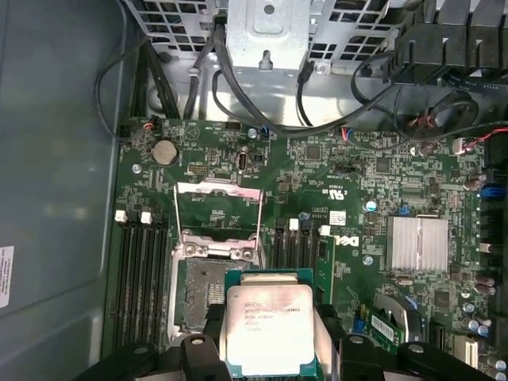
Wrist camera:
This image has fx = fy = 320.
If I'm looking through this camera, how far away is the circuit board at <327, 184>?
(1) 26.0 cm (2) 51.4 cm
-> (1)
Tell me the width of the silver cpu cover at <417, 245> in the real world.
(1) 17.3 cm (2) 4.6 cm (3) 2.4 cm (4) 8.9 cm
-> (2)
